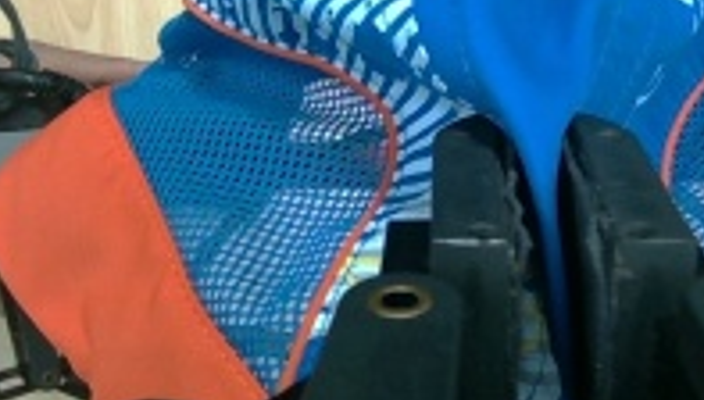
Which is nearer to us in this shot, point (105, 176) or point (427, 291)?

Pretty sure it's point (427, 291).

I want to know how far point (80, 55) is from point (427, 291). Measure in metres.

Best guess: 0.290 metres.

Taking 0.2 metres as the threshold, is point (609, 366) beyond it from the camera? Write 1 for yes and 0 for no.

0

